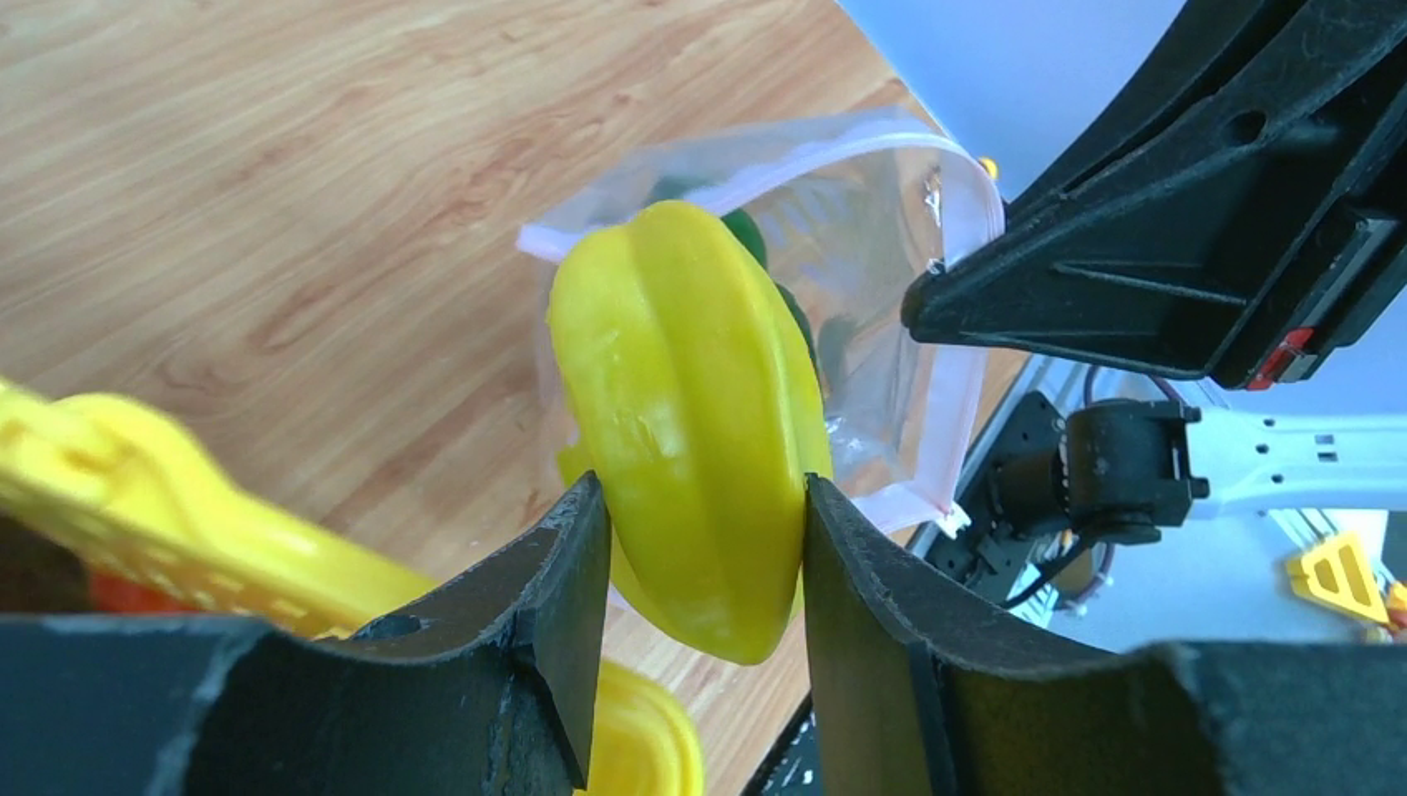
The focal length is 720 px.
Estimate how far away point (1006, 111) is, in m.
0.685
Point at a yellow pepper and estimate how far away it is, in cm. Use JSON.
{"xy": [691, 385], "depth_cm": 12.5}
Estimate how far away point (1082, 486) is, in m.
0.457
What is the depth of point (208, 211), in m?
0.369
